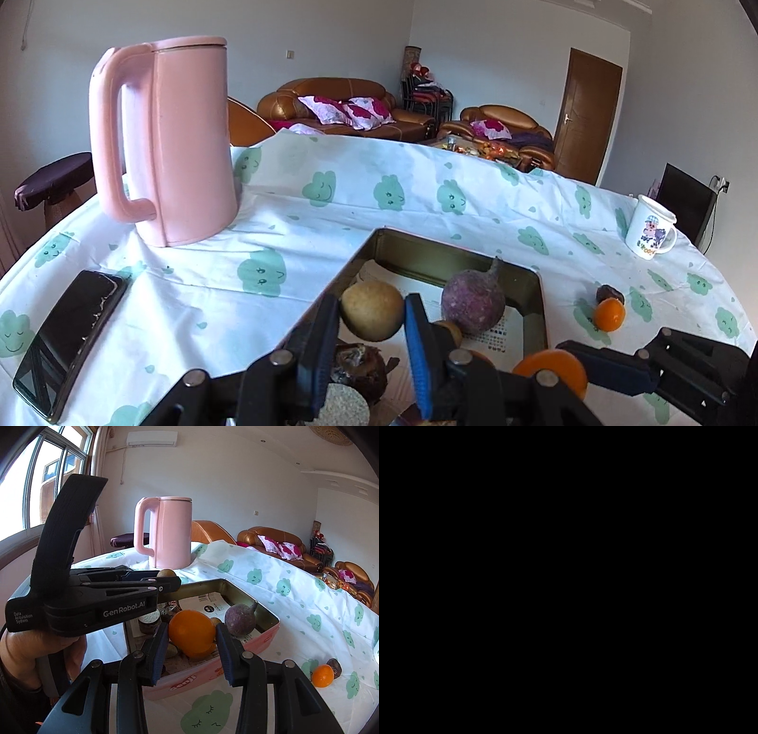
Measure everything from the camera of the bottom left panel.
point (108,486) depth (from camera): 157.7 cm
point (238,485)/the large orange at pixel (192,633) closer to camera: The large orange at pixel (192,633)
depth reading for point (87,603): 6.4 cm
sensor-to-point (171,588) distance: 16.1 cm
